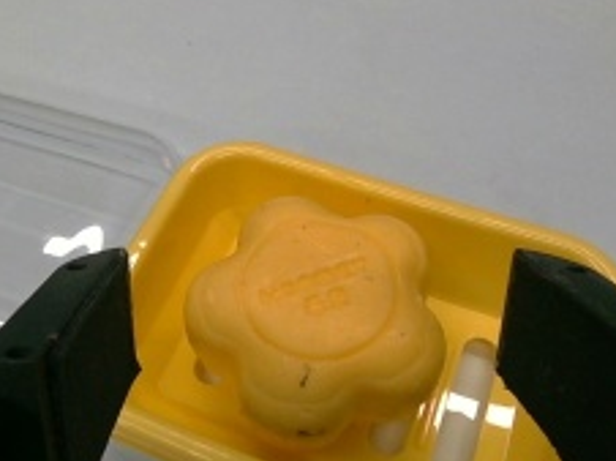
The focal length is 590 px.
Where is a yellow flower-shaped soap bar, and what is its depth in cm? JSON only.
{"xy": [312, 325], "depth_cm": 13.5}
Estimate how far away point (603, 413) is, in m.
0.075
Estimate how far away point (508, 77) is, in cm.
23.6
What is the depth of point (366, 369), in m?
0.131
